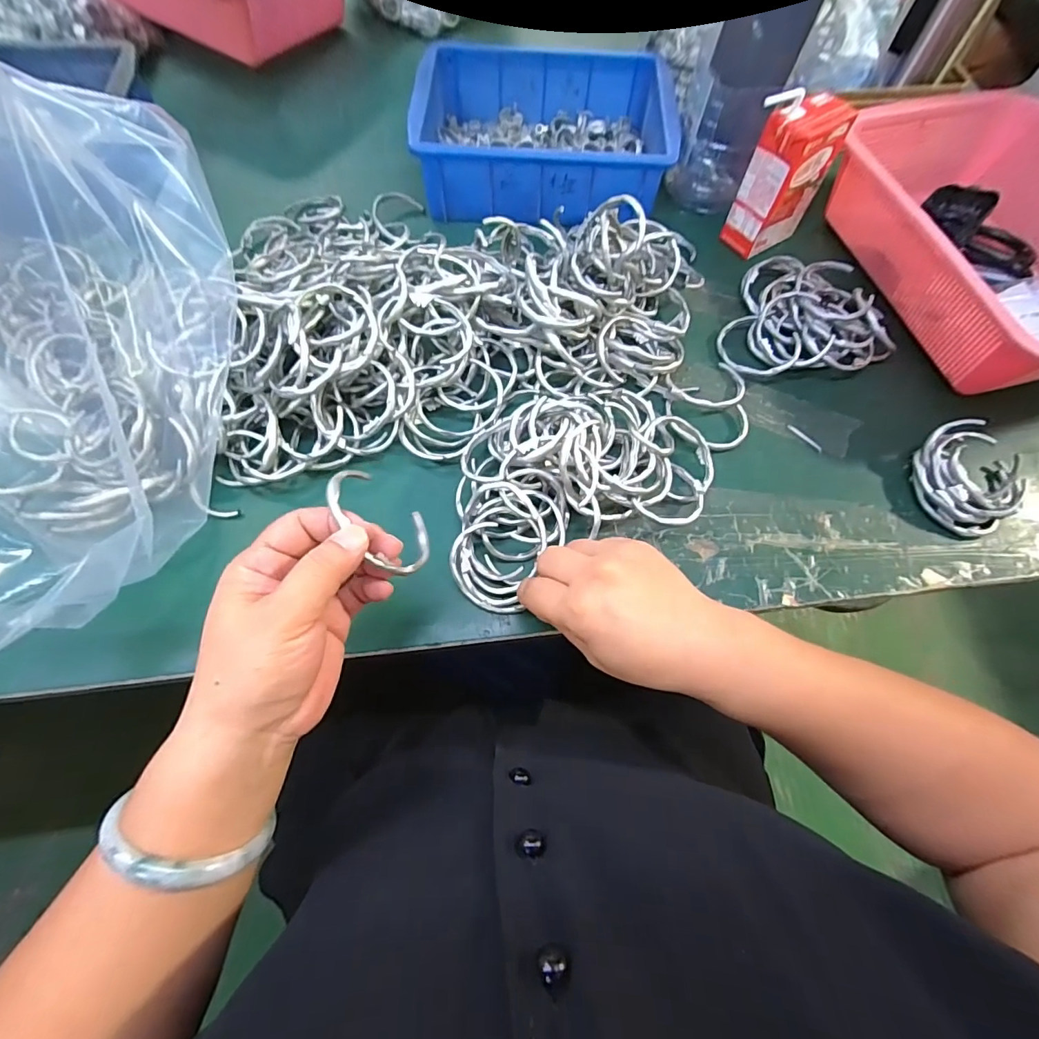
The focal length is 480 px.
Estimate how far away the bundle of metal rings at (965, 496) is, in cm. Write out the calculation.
Edges: (931, 432), (1011, 516)
True size ≈ 8.9 cm
Size in pixels = sqrt((1011 - 931)^2 + (516 - 432)^2) = 116 px
Depth = focal length * true size / size in pixels = 480 * 8.9 / 116 = 36.8 cm
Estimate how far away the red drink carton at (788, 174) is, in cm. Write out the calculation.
Edges: (820, 93), (743, 259)
True size ≈ 16.6 cm
Size in pixels = sqrt((820 - 743)^2 + (259 - 93)^2) = 183 px
Depth = focal length * true size / size in pixels = 480 * 16.6 / 183 = 43.5 cm
